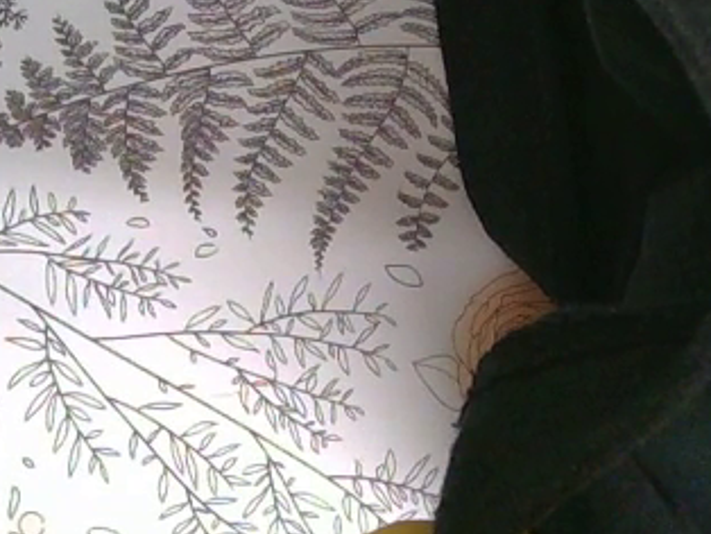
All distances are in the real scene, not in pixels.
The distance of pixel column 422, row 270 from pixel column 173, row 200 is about 6 centimetres.
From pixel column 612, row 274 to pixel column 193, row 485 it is 11 centimetres.
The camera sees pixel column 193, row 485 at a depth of 21 centimetres.
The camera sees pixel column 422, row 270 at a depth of 21 centimetres.
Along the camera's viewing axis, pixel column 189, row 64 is 21 centimetres out.
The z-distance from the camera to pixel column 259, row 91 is 21 centimetres.
